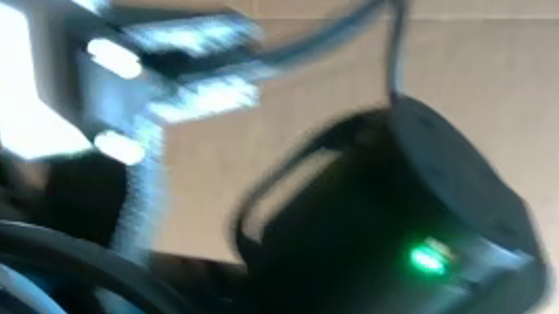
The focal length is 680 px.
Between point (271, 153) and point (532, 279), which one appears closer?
point (532, 279)

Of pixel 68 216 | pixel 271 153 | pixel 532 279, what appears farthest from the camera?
pixel 271 153

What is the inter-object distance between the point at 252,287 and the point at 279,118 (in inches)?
26.96

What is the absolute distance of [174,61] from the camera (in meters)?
0.139

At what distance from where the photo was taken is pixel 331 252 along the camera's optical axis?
181 millimetres

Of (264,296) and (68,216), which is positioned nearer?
(68,216)

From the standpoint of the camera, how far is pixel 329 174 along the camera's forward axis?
0.185 meters

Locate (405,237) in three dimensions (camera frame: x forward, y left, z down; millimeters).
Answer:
(171, -32, 20)

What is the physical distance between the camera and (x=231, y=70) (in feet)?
0.480

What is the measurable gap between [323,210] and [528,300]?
0.205 feet

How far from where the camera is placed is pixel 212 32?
0.475 feet

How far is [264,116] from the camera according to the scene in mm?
876

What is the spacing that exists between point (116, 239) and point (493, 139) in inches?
30.30

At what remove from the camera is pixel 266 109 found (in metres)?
0.874

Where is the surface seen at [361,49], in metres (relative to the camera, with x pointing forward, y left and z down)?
(0.843, -0.100, -0.130)

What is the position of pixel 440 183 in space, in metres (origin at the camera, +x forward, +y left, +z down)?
(0.173, -0.041, 0.007)

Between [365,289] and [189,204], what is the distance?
0.754 meters

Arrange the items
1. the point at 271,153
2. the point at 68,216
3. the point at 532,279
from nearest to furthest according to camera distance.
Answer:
the point at 68,216
the point at 532,279
the point at 271,153

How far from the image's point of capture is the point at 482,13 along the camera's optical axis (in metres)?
0.815

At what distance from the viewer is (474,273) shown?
0.173 metres

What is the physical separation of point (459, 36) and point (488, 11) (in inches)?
1.71

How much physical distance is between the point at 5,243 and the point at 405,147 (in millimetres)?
104
